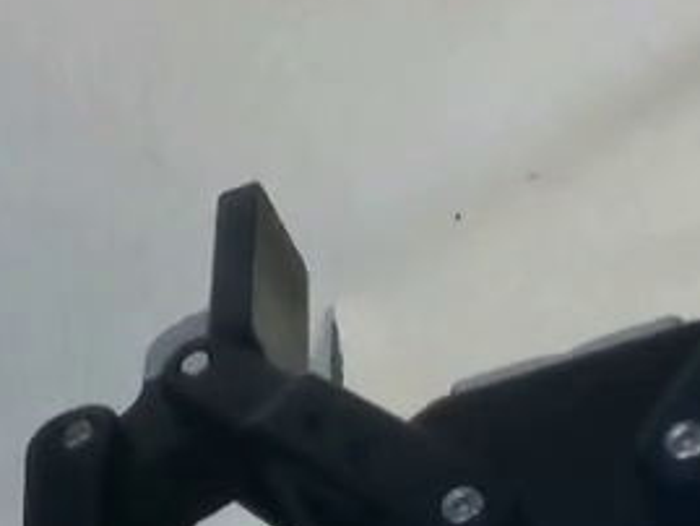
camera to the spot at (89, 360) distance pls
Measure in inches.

It's about 26.8 in away.

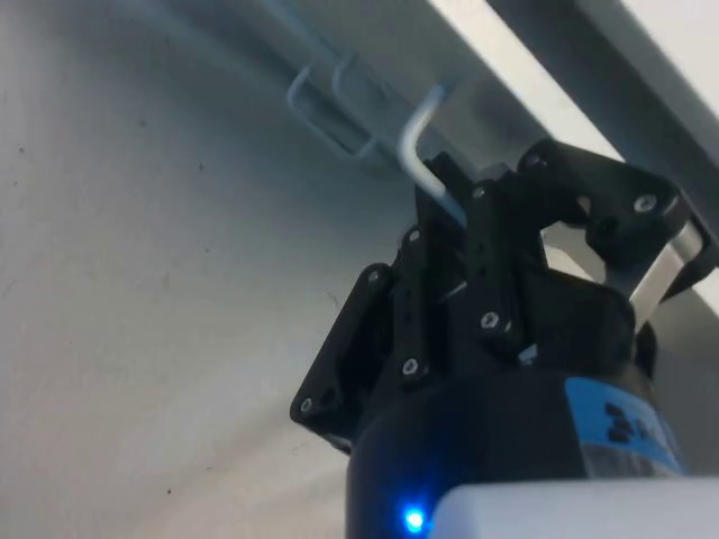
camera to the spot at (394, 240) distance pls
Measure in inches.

It's about 21.5 in away.

